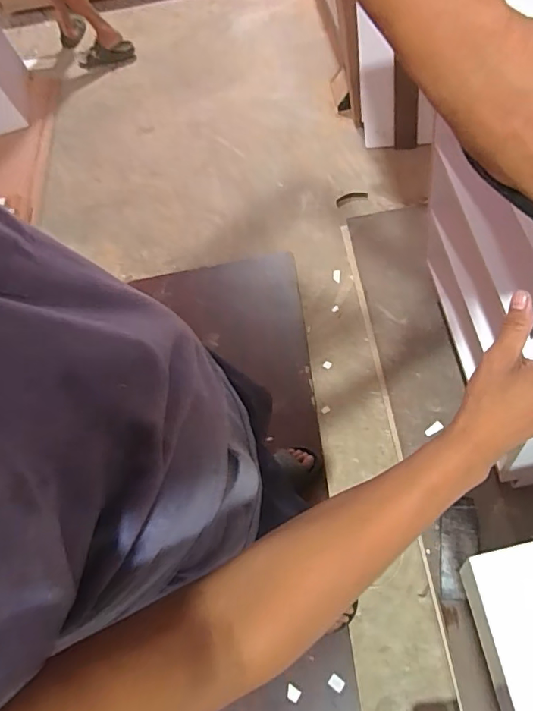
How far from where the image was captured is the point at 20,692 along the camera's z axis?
0.239 metres

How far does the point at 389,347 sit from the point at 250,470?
0.973 m

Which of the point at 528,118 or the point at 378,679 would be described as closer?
the point at 528,118

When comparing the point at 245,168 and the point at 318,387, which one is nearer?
the point at 318,387

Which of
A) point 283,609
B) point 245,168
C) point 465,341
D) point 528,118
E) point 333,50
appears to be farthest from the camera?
point 333,50

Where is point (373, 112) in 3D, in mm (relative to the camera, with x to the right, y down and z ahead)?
(443, -963, 1906)

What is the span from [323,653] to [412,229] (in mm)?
1232

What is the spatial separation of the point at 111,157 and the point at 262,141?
651 millimetres

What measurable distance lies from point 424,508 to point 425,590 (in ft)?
3.314

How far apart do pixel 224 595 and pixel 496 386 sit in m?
0.237

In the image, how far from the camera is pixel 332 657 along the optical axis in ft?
3.794

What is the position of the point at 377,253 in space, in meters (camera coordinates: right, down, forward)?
(0.380, -0.337, 1.584)

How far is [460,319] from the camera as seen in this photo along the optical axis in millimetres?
1344

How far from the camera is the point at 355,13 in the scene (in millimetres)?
1701

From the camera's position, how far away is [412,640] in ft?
3.754

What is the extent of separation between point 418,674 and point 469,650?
0.574 ft

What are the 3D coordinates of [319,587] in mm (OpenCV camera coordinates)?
(39, 152, 327)

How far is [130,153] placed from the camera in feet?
7.426

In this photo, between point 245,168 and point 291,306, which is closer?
point 291,306

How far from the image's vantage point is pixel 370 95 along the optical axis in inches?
73.49

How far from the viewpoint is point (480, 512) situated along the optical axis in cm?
109.7

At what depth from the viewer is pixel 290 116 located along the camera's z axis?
219.4cm

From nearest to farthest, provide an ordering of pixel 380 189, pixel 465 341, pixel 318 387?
pixel 465 341
pixel 318 387
pixel 380 189
